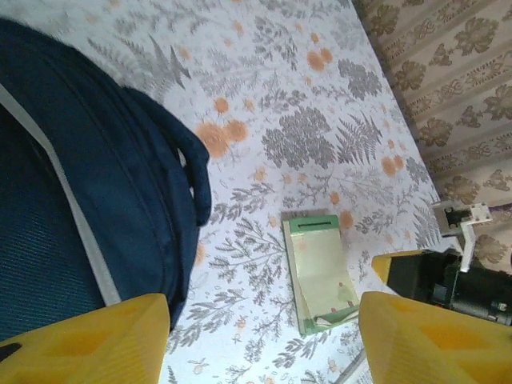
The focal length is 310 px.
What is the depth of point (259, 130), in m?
0.44
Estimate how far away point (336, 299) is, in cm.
40.0
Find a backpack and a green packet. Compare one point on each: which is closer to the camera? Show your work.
Backpack: pixel (100, 196), depth ≈ 22.0 cm
Green packet: pixel (326, 298), depth ≈ 39.4 cm
Compare the depths: 22.0 < 39.4
Answer: backpack
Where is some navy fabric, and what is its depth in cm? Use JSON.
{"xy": [116, 140], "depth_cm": 23.5}
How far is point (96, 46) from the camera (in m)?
0.34
